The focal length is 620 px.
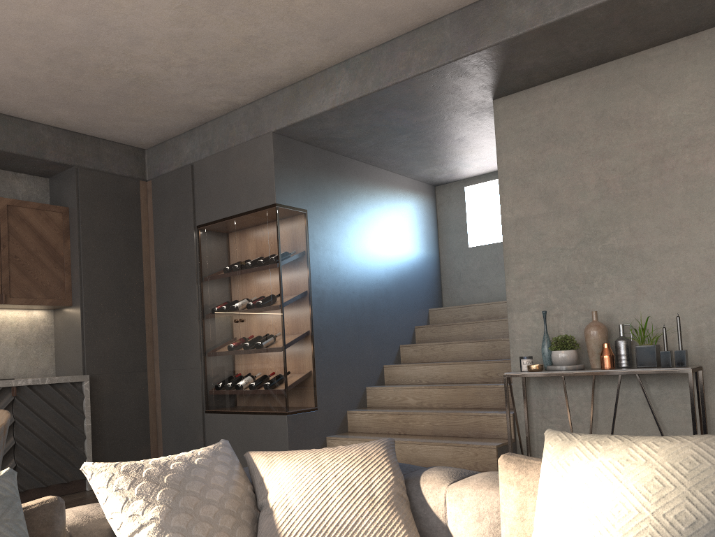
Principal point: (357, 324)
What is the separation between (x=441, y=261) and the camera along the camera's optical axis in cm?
662

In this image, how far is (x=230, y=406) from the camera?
16.8 ft

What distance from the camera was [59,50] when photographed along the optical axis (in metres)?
3.98

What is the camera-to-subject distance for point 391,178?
6015 mm

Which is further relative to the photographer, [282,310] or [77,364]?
[77,364]

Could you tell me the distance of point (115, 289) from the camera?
550 centimetres

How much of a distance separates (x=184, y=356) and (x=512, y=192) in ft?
10.1

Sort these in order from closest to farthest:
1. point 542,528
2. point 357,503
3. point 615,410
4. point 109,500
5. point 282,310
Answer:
point 542,528 < point 109,500 < point 357,503 < point 615,410 < point 282,310

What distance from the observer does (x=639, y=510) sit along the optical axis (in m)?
1.31

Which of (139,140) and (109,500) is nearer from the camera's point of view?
(109,500)

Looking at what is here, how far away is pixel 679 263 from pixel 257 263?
2.99 m

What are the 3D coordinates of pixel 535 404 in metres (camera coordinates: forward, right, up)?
(4.22, 1.22, -0.54)

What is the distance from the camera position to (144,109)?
195 inches

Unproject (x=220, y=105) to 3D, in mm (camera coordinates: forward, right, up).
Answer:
(4976, -1107, 1766)

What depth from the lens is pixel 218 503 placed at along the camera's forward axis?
1762 mm

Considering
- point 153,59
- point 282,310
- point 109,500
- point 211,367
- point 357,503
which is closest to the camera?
point 109,500

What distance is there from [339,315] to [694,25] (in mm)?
3157

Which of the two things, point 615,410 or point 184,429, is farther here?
point 184,429

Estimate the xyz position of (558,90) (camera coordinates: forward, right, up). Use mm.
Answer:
(4129, 1344, 1569)

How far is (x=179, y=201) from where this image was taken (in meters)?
5.50

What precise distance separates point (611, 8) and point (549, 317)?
1.85 meters

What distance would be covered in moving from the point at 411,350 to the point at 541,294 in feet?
6.07

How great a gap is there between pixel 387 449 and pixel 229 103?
3.79 meters
